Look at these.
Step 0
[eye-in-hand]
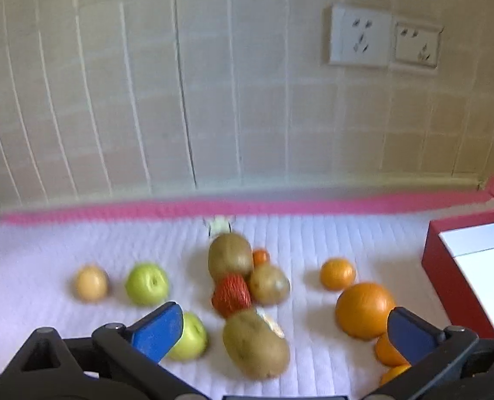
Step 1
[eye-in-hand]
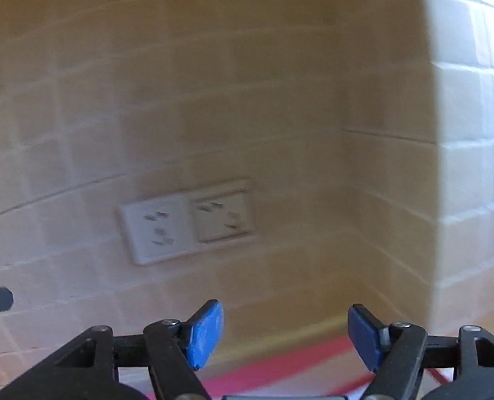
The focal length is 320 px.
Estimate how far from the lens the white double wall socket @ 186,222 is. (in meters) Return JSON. {"result_m": 0.412}
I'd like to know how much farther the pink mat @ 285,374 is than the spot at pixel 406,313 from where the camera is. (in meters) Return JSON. {"result_m": 0.077}
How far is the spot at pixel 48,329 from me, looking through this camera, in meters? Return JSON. {"result_m": 0.400}
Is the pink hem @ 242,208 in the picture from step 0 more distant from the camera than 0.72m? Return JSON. {"result": false}
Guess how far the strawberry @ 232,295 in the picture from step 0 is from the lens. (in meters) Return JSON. {"result_m": 0.310}
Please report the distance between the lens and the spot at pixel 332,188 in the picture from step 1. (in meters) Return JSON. {"result_m": 0.444}
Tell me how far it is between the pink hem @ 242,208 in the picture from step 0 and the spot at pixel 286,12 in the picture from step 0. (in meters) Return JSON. {"result_m": 0.287}
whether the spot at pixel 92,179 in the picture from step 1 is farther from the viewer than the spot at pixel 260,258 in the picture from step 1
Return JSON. {"result": false}
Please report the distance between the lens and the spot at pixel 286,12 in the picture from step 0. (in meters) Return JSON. {"result_m": 0.377}
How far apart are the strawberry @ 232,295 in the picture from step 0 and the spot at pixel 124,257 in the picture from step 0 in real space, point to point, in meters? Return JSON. {"result_m": 0.183}
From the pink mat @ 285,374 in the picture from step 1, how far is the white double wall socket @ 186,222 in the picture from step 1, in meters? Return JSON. {"result_m": 0.261}
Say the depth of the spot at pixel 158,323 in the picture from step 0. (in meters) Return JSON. {"result_m": 0.108}
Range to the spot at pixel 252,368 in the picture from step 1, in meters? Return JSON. {"result_m": 0.447}
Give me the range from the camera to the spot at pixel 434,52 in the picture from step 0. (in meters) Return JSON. {"result_m": 0.384}
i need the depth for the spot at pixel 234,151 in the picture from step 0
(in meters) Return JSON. {"result_m": 0.488}
